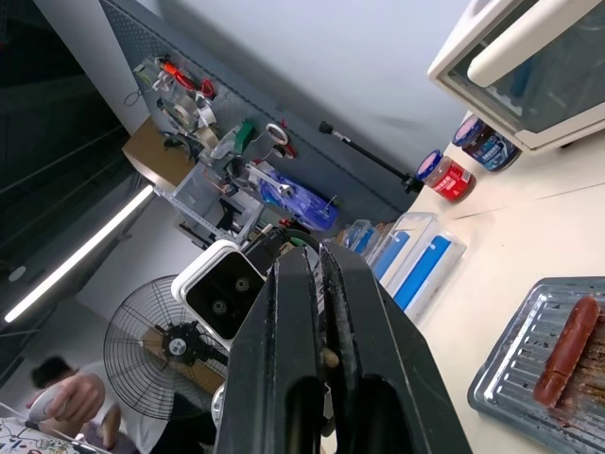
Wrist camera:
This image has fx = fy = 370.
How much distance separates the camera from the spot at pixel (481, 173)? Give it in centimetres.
63.1 centimetres.
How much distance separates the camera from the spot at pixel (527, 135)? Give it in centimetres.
45.3 centimetres.
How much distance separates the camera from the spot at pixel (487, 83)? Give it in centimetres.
36.4 centimetres.
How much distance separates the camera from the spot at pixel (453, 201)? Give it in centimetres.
65.1 centimetres.
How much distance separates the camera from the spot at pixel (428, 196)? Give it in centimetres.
76.7 centimetres.
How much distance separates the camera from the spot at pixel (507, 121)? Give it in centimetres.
45.5 centimetres.
